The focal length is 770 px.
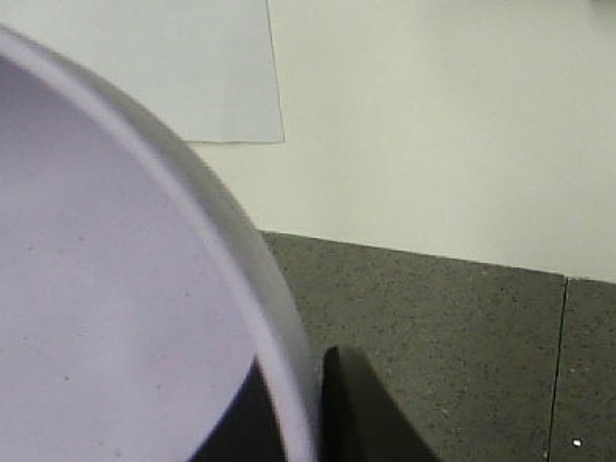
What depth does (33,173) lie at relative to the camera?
0.473 ft

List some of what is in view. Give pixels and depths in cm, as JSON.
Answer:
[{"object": "bowl", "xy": [3, 330], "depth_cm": 16.1}]

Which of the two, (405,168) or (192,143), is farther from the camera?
(192,143)

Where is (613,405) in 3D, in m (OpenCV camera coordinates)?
(0.215, 0.123, 0.554)

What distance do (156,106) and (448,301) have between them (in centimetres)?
28.8

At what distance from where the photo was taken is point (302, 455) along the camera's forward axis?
0.09 m

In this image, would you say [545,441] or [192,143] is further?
[192,143]

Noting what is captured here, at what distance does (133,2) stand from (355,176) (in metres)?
0.22

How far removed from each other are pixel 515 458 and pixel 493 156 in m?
0.22

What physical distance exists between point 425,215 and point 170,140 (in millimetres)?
560

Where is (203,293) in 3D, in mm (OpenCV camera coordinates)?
(-19, 11, 142)

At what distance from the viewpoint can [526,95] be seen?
21.07 inches

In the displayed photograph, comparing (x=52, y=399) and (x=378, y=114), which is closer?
(x=52, y=399)

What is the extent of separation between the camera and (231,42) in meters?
0.58

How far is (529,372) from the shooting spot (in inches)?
22.87

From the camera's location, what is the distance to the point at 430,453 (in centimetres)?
8.8

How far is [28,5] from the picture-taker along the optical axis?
603 mm

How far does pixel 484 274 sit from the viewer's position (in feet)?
2.15
